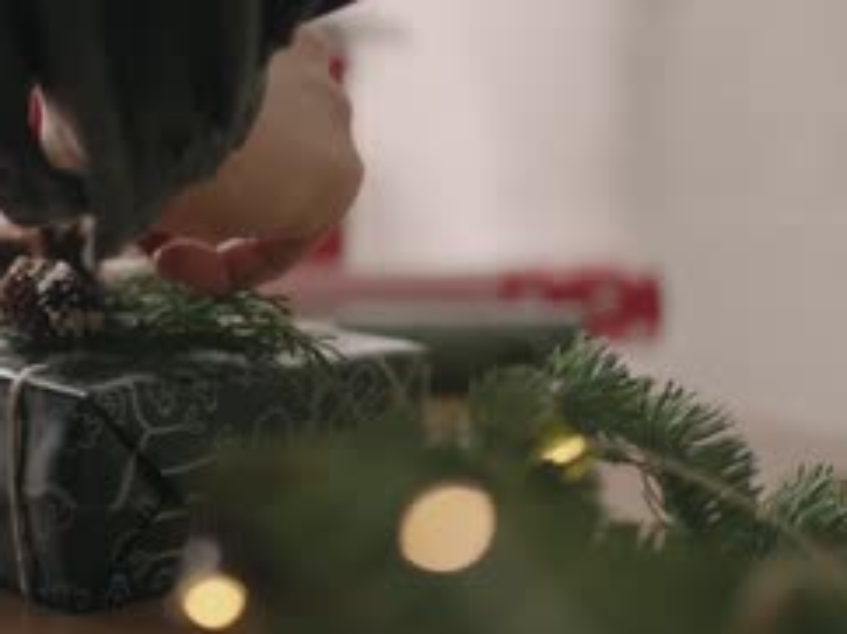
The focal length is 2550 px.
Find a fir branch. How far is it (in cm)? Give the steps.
Pixel: (201, 324)
Opposite edges: (106, 309), (327, 348)
Apparent size = √((327 − 106)² + (348 − 309)²) = 224 px
Actual size ≈ 8.0 cm
Depth = focal length × actual size / apparent size = 2550 × 8.0 / 224 = 91.1 cm
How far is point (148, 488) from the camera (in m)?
0.854
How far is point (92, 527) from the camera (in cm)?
84.4
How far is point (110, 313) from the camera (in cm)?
91.0
